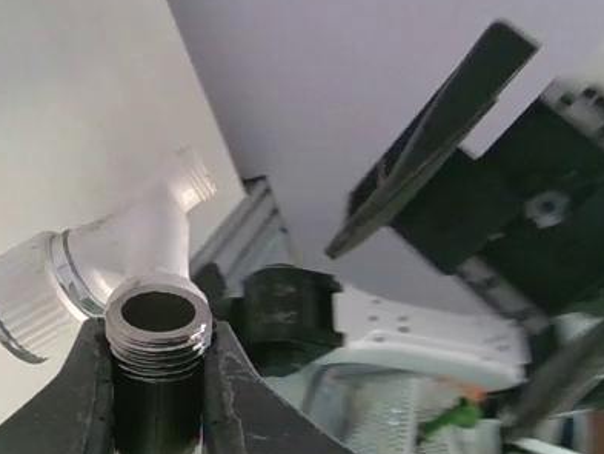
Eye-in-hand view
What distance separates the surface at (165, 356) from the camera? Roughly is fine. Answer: I'd say 11 cm.
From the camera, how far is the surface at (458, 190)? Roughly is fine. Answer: I'd say 32 cm.
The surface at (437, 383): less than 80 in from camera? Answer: Yes
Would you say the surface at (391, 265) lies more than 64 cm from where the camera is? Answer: Yes
